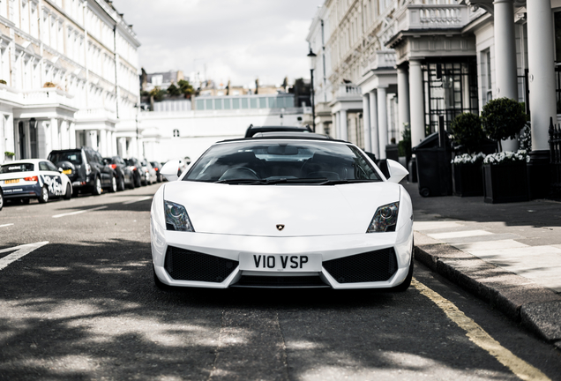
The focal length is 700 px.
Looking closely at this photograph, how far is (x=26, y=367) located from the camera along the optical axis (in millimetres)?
3803

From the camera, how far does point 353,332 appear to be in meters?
4.62

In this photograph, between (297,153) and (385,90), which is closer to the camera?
(297,153)

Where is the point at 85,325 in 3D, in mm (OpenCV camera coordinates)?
(-1335, 925, 4793)

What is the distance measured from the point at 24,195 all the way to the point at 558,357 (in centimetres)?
2067

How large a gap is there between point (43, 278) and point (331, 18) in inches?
2513

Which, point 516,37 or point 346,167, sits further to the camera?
point 516,37

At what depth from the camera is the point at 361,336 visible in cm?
450

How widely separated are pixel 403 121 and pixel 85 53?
41.5 metres

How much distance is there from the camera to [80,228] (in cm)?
1177

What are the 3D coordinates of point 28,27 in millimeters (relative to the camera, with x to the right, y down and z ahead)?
(-16254, -10504, 45281)

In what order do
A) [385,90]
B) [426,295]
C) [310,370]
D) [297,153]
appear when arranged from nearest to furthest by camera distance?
[310,370] → [426,295] → [297,153] → [385,90]

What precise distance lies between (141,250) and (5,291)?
2.93 m

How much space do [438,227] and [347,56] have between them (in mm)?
46119

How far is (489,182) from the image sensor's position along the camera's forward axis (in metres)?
13.7

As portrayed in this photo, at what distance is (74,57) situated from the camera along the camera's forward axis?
188 feet

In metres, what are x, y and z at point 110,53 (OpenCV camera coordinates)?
(-17.38, -14.04, 71.81)

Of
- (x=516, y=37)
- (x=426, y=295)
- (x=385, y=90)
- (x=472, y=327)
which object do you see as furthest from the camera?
(x=385, y=90)

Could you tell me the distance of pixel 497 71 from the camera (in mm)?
16203

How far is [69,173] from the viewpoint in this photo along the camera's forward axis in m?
26.9

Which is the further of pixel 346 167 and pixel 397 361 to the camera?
pixel 346 167

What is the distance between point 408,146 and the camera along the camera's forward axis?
25.9 m

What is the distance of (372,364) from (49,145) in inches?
1647
